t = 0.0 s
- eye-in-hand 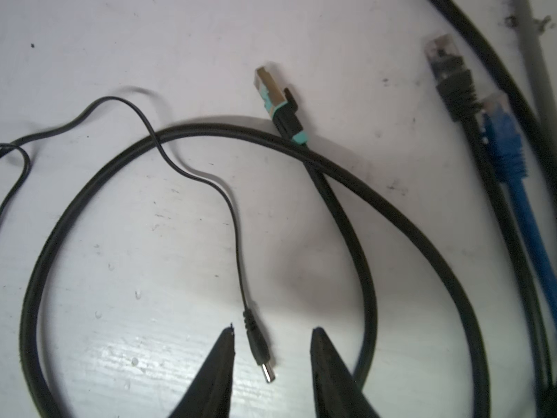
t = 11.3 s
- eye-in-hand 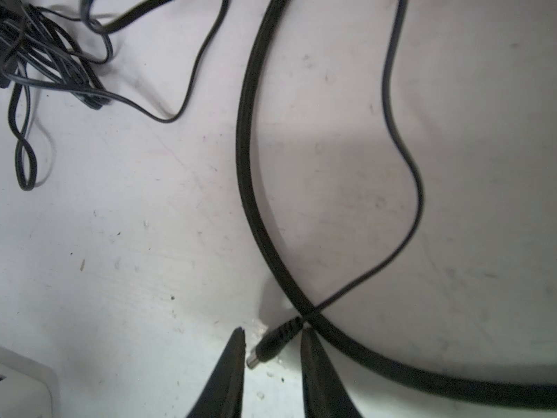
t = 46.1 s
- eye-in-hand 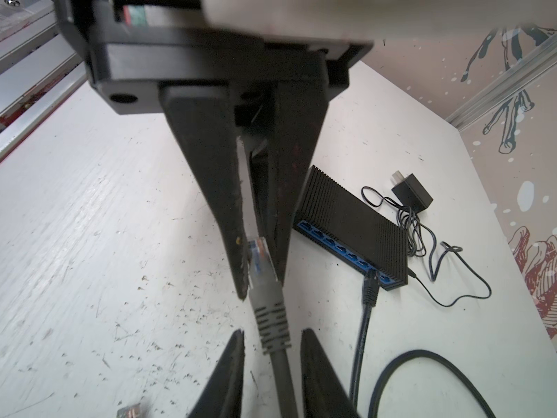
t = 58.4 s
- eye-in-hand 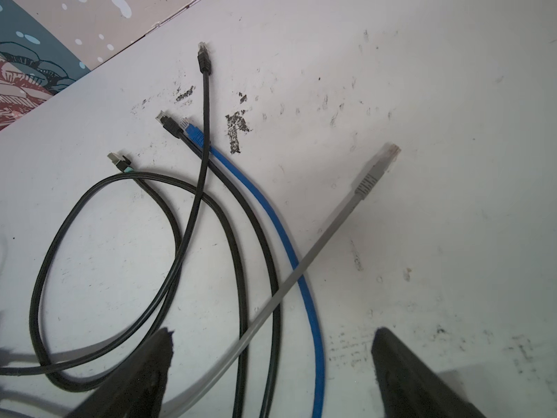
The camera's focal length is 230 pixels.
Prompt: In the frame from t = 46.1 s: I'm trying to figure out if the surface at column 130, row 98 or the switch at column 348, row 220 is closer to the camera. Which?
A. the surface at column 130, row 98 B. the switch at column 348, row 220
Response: A

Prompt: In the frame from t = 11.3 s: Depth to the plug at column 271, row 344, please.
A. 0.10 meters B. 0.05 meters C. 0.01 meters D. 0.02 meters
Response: A

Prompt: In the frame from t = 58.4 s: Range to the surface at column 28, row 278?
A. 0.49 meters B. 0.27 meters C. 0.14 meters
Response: B

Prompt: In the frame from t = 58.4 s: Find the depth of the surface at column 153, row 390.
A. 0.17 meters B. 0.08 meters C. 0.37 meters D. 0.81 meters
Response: B

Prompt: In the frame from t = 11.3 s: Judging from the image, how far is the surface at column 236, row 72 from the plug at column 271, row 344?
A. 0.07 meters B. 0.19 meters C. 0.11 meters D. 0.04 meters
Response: C

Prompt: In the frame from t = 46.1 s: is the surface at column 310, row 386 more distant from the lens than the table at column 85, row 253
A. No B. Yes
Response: A

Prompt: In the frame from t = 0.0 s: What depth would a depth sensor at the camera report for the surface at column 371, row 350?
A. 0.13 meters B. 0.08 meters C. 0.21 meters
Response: A

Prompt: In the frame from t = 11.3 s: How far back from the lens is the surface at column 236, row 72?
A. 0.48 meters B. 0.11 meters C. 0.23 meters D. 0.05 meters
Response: B

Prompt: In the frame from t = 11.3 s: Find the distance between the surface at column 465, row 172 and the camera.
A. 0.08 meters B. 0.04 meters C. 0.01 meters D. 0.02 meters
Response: A

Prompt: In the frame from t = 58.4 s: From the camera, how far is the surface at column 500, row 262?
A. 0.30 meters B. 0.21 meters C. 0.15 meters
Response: C

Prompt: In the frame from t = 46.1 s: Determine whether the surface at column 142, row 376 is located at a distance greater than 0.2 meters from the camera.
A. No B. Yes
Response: A

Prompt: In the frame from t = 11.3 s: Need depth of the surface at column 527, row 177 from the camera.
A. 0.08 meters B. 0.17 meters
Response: A

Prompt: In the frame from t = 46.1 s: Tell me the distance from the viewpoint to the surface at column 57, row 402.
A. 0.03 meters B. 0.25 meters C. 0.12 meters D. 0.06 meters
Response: C

